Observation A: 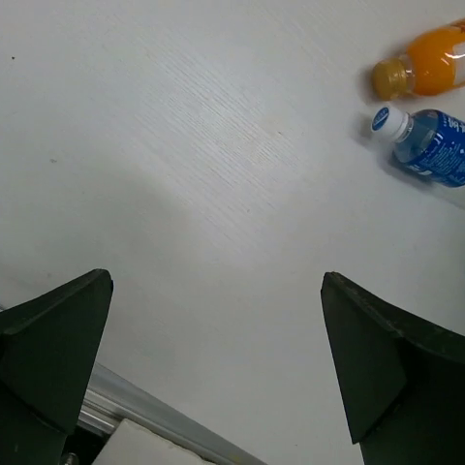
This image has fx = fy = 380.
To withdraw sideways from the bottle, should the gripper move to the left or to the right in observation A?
Left

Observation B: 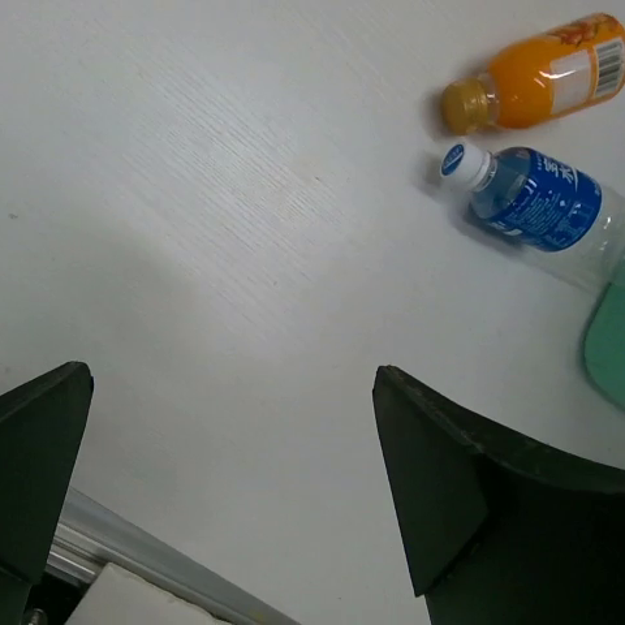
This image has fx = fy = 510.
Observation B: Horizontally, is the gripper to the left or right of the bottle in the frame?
Left

